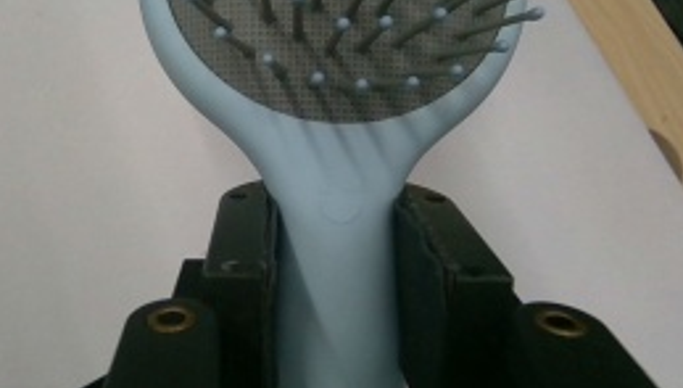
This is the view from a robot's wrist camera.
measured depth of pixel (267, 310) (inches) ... 3
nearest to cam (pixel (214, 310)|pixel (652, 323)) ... pixel (214, 310)
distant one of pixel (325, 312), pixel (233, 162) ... pixel (233, 162)
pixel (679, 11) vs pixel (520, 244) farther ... pixel (679, 11)
